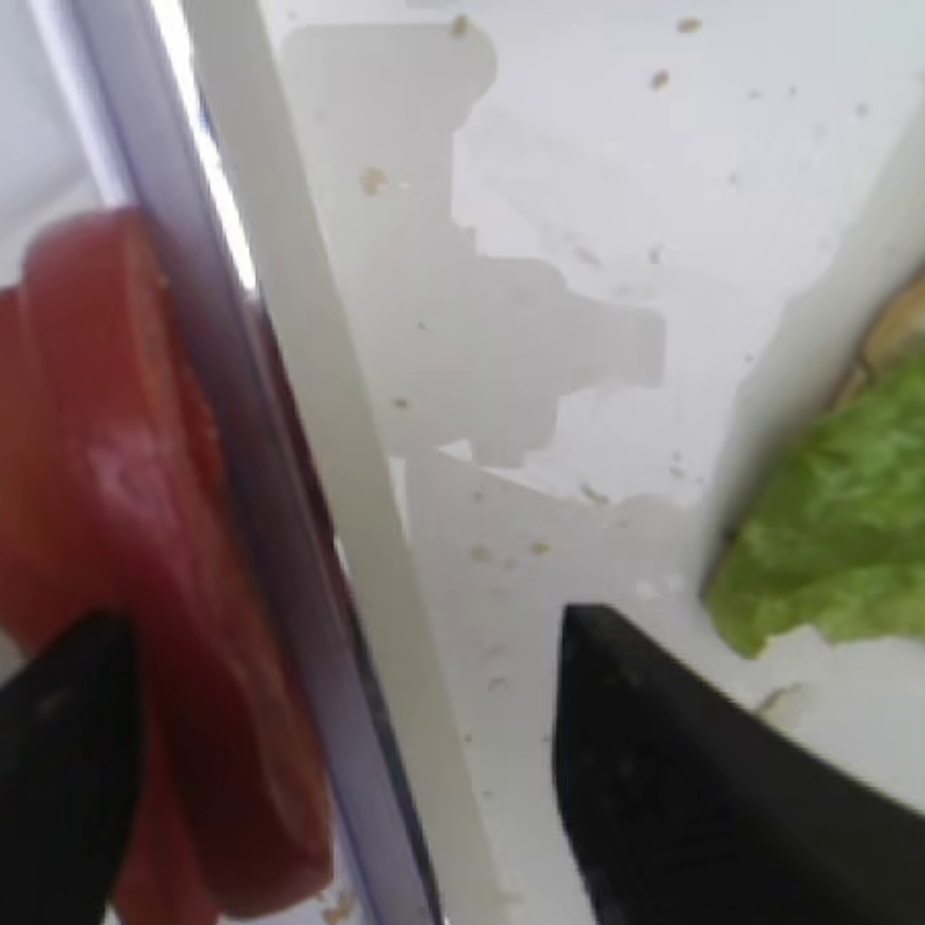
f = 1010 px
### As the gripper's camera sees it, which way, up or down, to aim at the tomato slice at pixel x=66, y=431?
Up

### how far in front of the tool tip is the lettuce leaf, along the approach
3.2 cm

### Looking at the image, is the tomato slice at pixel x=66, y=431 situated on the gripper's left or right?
Left

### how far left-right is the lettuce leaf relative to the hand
Right 7.7 cm

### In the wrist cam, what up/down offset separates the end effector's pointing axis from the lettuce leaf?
Up 0.3 cm

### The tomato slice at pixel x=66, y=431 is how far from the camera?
10.6 cm

